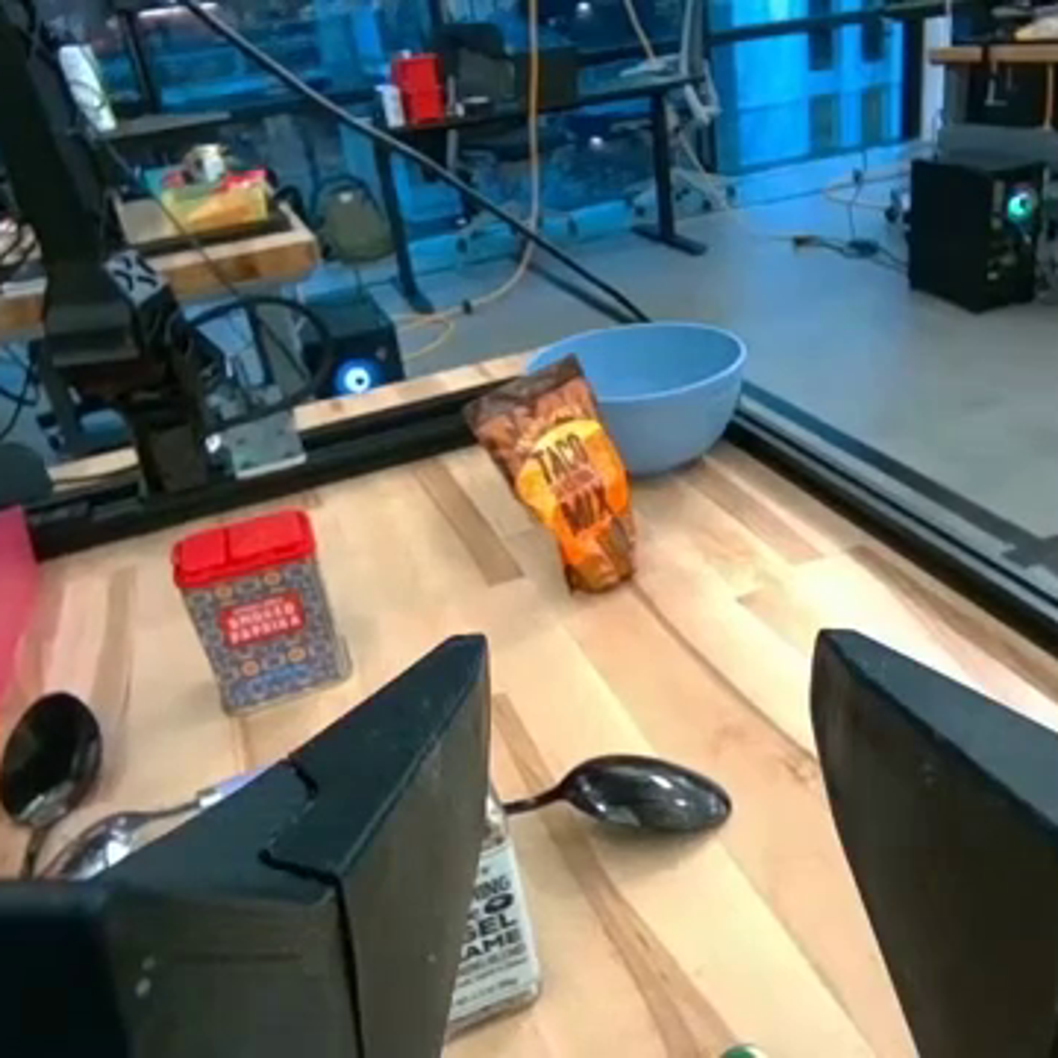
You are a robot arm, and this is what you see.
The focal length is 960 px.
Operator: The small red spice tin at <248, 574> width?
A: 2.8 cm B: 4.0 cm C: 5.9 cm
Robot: C
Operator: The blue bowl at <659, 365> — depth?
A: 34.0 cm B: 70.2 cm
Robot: B
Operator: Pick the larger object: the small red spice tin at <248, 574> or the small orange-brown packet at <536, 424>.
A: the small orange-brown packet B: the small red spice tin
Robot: A
